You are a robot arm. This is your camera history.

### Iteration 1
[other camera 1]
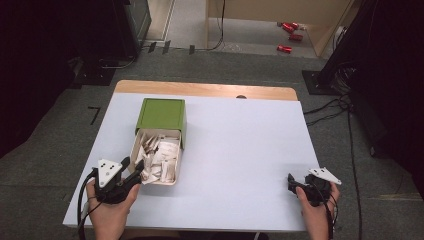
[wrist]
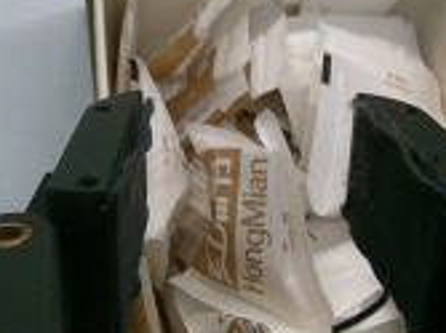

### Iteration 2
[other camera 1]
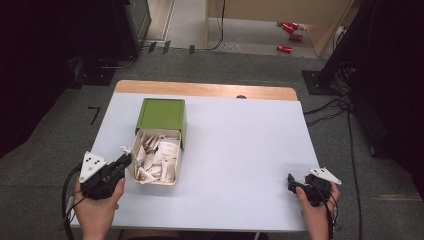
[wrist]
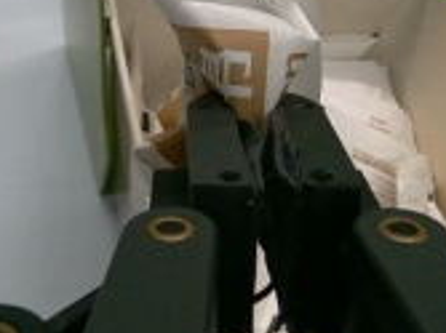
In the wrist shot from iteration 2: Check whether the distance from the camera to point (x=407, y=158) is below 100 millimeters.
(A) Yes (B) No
(B)
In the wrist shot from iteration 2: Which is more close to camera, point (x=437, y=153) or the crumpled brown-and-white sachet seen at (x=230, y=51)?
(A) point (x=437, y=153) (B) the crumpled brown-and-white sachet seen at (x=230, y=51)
(B)
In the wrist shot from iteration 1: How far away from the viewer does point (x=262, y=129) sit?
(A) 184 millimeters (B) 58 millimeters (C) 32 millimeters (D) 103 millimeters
(A)
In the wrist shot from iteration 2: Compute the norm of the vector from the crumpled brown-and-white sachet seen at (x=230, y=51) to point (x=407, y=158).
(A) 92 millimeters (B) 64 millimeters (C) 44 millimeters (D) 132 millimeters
(D)
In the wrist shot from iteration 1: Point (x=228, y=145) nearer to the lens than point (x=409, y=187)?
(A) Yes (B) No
(B)
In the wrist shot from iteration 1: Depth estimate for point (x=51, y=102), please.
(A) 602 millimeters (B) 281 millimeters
(B)
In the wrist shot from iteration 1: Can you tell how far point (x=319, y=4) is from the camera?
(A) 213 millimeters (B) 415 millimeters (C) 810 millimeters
(A)
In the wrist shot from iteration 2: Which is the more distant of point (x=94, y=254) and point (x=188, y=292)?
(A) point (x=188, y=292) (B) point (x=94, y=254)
(B)
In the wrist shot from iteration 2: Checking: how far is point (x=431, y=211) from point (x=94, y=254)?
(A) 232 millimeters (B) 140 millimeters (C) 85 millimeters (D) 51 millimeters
(B)
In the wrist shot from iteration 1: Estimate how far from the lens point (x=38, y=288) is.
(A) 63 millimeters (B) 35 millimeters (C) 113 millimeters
(A)
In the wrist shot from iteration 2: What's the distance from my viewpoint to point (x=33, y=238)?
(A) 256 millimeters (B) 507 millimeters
(A)
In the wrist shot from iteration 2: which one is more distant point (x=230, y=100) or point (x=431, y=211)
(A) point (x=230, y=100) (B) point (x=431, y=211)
(B)
